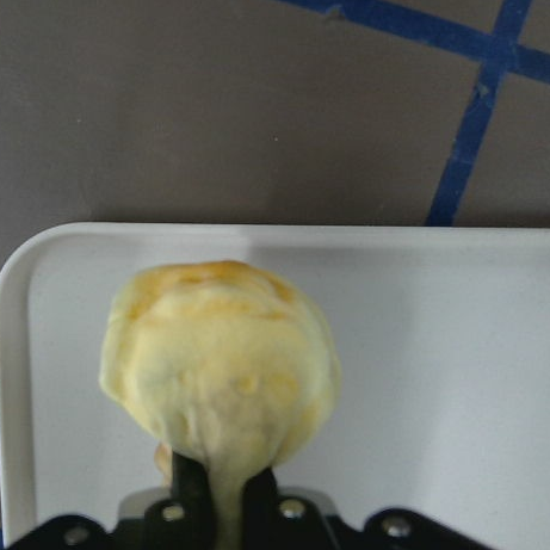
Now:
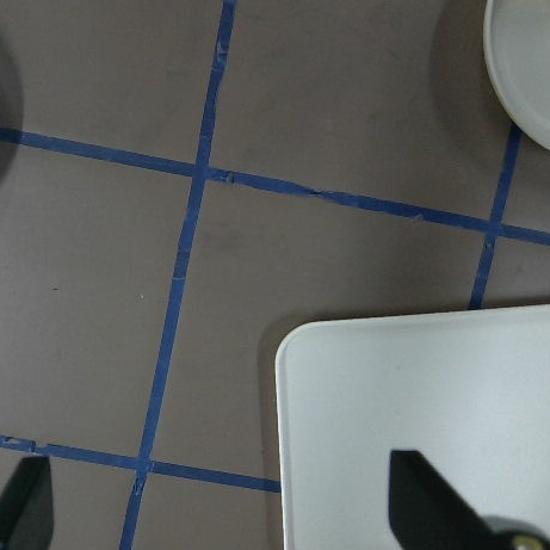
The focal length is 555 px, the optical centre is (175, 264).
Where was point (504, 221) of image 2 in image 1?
[524, 38]
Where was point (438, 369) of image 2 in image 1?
[347, 347]
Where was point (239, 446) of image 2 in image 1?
out of view
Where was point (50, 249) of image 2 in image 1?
out of view
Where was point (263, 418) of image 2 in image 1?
out of view
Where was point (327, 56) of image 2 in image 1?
out of view
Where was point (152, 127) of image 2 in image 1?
out of view
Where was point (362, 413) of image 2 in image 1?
hidden
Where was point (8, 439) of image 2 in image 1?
out of view
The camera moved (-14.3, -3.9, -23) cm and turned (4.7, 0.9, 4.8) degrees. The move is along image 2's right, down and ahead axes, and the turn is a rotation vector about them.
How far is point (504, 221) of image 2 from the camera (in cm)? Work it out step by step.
In image 1: (524, 38)
Lens distortion: small
With the camera's turn undone = (524, 38) rotated by (-4.7, -0.9, -4.8) degrees = (484, 65)
Parallax in y = 65 − 221 = -156 px
Pixels from centre = 65 − 264 = -199 px
Depth = (focal length × move down − pixels from centre × move ahead) ÷ parallax = (555 × (-3.9) − (-199) × (-23)) ÷ (-156) = (-2164.5 − 4577) ÷ (-156) = -6741.5 ÷ (-156) = 43.2 cm
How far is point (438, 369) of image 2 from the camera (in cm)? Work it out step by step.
In image 1: (347, 347)
Lens distortion: small
With the camera's turn undone = (347, 347) rotated by (-4.7, -0.9, -4.8) degrees = (348, 379)
Parallax in x = 348 − 438 = -90 px
Pixels from centre = 348 − 175 = 173 px
Depth = (focal length × move right − pixels from centre × move ahead) ÷ parallax = (555 × (-14.3) − 173 × (-23)) ÷ (-90) = (-7936.5 − (-3979)) ÷ (-90) = -3957.5 ÷ (-90) = 44.0 cm
